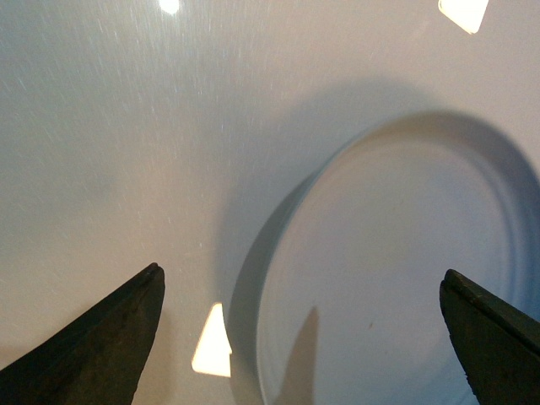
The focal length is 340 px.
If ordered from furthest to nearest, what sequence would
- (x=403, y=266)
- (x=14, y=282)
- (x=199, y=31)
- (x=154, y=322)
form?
(x=403, y=266) > (x=199, y=31) > (x=14, y=282) > (x=154, y=322)

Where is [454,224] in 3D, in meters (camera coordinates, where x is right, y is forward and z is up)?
(0.114, 0.207, -0.011)

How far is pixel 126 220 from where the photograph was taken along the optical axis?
0.504 ft

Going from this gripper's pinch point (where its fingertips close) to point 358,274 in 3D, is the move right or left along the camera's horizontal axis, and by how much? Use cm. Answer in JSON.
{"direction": "right", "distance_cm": 3.9}

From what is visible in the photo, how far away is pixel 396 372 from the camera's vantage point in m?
0.195

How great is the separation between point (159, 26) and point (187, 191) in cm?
7.9

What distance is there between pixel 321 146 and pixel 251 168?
0.041 meters

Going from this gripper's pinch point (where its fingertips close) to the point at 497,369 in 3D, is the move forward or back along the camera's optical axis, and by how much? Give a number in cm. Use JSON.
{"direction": "back", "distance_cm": 2.2}

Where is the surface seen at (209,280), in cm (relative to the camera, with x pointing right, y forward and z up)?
(-3.0, 16.7, -3.6)

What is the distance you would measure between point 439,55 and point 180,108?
169mm

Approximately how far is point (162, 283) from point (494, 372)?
0.299 ft

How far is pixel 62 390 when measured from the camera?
0.060 metres

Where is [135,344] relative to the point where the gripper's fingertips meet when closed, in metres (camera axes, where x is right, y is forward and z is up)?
(-0.043, -0.016, -0.014)

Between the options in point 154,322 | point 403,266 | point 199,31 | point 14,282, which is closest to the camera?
point 154,322

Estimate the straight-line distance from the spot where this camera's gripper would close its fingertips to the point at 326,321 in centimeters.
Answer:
8.8

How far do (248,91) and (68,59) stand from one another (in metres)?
0.082

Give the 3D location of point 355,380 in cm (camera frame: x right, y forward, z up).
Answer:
(4.8, 18.5, -9.6)

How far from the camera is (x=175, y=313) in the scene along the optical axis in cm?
16.3

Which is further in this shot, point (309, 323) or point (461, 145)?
point (461, 145)

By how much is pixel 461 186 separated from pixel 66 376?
218 mm

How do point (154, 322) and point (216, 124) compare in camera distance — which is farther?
point (216, 124)

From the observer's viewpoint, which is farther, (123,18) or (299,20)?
(299,20)

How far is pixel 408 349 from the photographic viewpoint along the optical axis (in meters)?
0.197

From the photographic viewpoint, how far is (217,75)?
0.168m

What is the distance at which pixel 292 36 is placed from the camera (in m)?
0.182

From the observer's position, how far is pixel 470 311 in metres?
0.087

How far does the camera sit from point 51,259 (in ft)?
0.469
